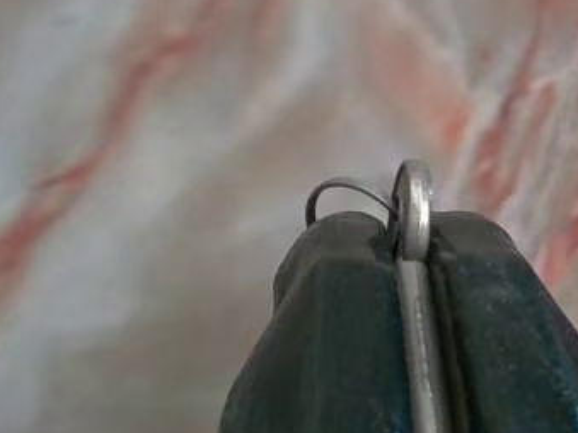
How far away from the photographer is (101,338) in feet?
0.592

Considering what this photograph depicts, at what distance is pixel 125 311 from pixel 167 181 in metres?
0.035

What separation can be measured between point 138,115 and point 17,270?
45mm

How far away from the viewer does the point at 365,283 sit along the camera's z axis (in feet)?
0.222

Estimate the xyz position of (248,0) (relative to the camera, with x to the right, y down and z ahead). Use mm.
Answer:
(-11, -58, 186)

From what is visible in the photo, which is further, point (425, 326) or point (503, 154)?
point (503, 154)

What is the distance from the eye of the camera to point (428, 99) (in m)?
0.262

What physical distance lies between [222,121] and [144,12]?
3.8 centimetres

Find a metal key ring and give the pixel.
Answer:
(413,196)

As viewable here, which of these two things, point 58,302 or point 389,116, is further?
point 389,116

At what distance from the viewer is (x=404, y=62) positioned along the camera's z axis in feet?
0.799

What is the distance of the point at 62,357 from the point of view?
0.570 feet

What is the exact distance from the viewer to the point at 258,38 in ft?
0.630

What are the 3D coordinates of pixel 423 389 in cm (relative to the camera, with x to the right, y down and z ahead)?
(1.2, 1.6, 6.3)

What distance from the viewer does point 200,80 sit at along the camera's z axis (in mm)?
182

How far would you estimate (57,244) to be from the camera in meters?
0.165

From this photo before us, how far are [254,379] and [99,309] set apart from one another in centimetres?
12.4

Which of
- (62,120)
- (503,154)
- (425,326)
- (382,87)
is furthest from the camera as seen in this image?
(503,154)
